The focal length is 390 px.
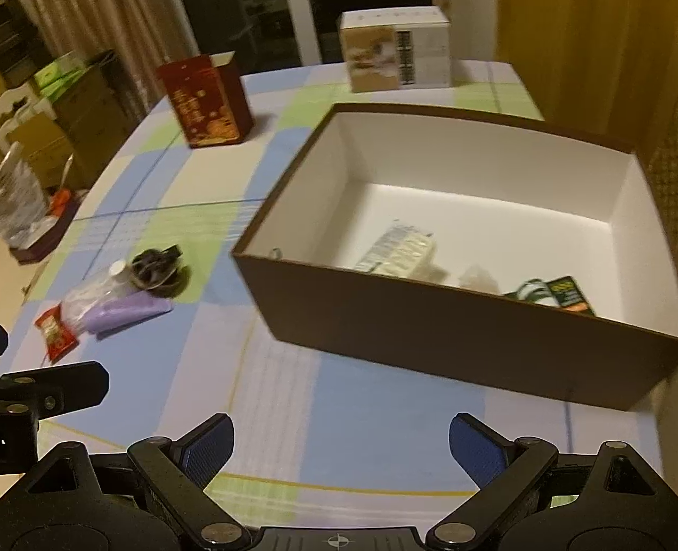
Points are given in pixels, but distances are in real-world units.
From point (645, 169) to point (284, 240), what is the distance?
1.213 ft

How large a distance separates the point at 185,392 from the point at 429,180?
0.362 metres

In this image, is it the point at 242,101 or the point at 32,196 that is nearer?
the point at 242,101

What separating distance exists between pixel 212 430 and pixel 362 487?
0.697ft

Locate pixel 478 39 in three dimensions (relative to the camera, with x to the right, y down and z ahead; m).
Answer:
(0.355, -0.624, 0.860)

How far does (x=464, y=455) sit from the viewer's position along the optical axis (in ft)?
0.372

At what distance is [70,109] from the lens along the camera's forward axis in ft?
3.522

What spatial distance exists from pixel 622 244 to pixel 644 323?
11.7 centimetres

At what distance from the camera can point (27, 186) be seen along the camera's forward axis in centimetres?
102.4

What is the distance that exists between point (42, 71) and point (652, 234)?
1883 millimetres

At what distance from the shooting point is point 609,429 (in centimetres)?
26.3

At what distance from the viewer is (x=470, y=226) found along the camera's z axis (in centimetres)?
43.1

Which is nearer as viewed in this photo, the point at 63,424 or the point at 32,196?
the point at 63,424

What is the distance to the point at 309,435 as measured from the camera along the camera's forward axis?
0.309m

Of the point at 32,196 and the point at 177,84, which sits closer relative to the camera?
the point at 177,84

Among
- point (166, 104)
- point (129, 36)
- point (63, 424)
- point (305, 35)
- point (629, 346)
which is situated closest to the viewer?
point (629, 346)

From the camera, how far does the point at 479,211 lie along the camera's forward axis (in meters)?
0.444

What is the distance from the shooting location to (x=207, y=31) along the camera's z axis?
1.844m

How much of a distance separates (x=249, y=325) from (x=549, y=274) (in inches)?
12.30

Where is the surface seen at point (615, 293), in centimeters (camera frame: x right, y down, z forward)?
(29.0, 1.0, 34.6)

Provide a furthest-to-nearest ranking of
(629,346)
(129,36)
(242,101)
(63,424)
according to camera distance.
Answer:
(129,36) > (242,101) > (63,424) > (629,346)

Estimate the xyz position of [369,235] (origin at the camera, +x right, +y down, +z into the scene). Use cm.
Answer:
(3.4, -4.5, 44.5)

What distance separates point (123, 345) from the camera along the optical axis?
39.8cm
